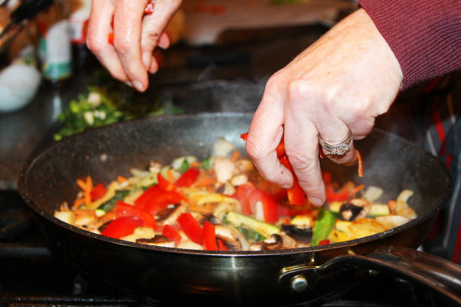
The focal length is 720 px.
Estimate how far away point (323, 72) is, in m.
0.388
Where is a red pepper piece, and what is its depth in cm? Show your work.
Pixel: (296, 188)
Edge pixels: (284, 156), (300, 205)
Span in pixels = sqrt((300 - 284)^2 + (205 - 156)^2) = 52 px
Physical span: about 3.2 cm
Distance from the camera = focal length * physical span / span in pixels = 720 * 3.2 / 52 = 44.3 cm
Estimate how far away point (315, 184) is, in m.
0.427
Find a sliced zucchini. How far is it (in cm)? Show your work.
Pixel: (252, 223)
Edge pixels: (227, 215), (279, 232)
Span in pixels = sqrt((279 - 227)^2 + (232 - 215)^2) = 55 px
Physical span: about 4.0 cm
Distance from the camera = focal length * physical span / span in pixels = 720 * 4.0 / 55 = 52.4 cm
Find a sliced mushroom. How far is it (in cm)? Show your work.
Pixel: (157, 241)
Edge pixels: (136, 239), (175, 244)
Span in pixels = sqrt((175 - 136)^2 + (244 - 239)^2) = 39 px
Physical span: about 2.6 cm
Distance from the camera = focal length * physical span / span in pixels = 720 * 2.6 / 39 = 48.0 cm
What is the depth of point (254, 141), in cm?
41.2
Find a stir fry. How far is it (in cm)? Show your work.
Pixel: (226, 208)
Edge pixels: (63, 205), (413, 214)
Span in pixels = sqrt((413 - 63)^2 + (214 - 205)^2) = 350 px
Physical span: about 26.6 cm
Distance from the camera = focal length * physical span / span in pixels = 720 * 26.6 / 350 = 54.7 cm
